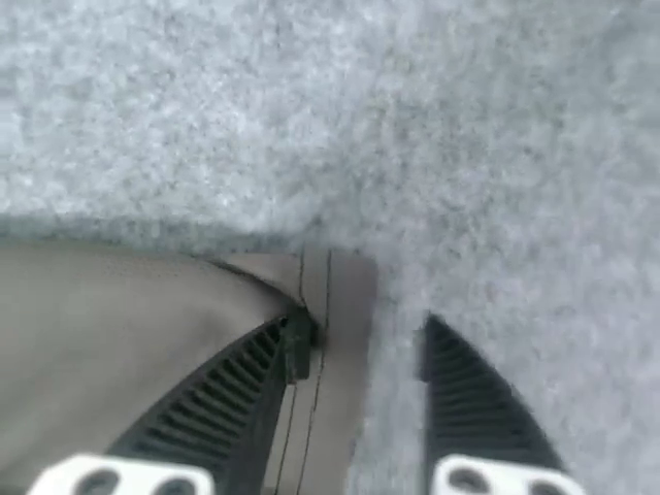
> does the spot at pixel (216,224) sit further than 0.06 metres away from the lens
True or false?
true
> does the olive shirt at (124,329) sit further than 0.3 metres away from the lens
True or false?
false
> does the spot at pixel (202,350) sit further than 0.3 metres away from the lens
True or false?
false
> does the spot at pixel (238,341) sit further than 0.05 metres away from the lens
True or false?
true
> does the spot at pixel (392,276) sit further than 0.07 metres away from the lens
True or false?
true
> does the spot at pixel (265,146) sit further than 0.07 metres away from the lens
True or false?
true
